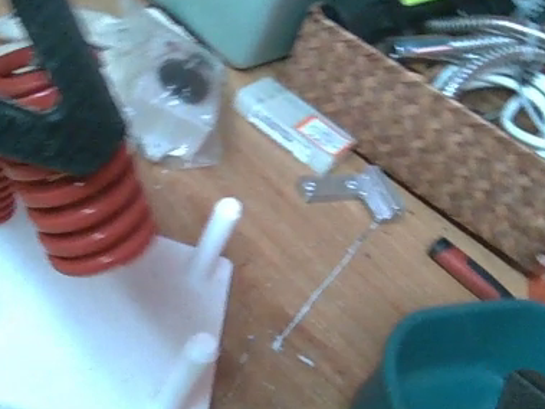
**Measure the large spring at (85, 202) to the white plate at (49, 354), straight line. Measure in millimetres. Digits only.**
157

**Measure the spot at pixel (68, 196) to the spot at pixel (493, 285), straight line. Measure in millimetres. Digits only.**
362

**Measure the spot at pixel (276, 5) to the spot at pixel (383, 95), straight line. Measure in millimetres. Digits only.**
112

**Measure the spot at pixel (291, 110) to the spot at pixel (478, 270), straight line. Measure in millimetres. Digits only.**
189

**What's the depth of the spot at pixel (383, 95) in this frame, in millimetres? Digits only.**
445

**If I'm looking through this camera, how far away is the large spring at (85, 202), in millimetres? Digits only.**
123

